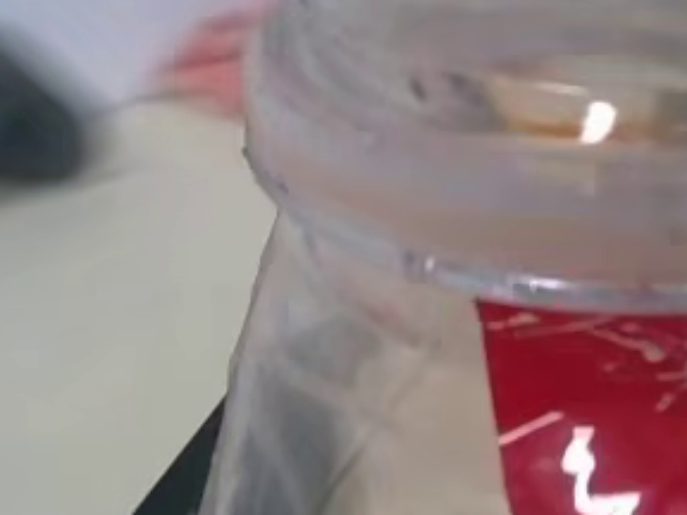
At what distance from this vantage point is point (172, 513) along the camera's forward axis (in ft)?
0.24

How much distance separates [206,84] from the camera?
0.60m

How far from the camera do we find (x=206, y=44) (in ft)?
2.04

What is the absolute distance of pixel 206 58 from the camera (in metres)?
0.61
